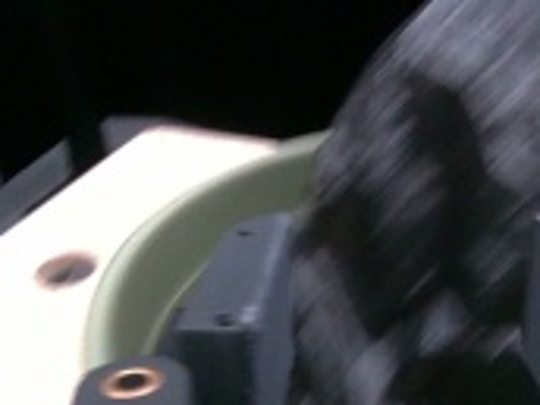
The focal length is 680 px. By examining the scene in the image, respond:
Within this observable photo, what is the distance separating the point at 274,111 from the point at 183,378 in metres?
1.518

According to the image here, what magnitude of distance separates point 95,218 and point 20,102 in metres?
1.129

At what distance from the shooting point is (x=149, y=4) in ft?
5.227

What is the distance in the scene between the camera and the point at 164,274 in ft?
0.818

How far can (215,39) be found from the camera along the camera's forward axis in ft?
5.091

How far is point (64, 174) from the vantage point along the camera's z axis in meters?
2.034

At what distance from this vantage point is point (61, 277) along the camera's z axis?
56.2 centimetres

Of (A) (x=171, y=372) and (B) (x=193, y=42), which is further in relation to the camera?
(B) (x=193, y=42)

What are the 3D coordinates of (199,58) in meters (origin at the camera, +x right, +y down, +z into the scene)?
(-0.156, -0.329, 1.600)

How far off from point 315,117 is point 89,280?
1.027 metres

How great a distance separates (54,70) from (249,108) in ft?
1.552

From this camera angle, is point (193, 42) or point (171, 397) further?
point (193, 42)

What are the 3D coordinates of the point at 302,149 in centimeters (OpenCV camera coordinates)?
(1.5, -2.2, 29.1)

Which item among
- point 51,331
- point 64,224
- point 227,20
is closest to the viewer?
point 51,331

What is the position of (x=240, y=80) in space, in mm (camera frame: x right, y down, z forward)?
(-62, -276, 1574)

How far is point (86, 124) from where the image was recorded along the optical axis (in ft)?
5.853

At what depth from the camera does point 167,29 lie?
5.260 ft

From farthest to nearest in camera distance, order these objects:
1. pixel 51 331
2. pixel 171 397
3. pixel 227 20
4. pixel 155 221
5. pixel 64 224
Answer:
pixel 227 20 > pixel 64 224 > pixel 51 331 > pixel 155 221 > pixel 171 397

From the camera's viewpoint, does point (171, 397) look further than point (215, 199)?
No

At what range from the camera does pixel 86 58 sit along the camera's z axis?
1731 millimetres

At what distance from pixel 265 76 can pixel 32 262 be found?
3.364ft

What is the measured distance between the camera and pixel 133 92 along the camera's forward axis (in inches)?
69.42
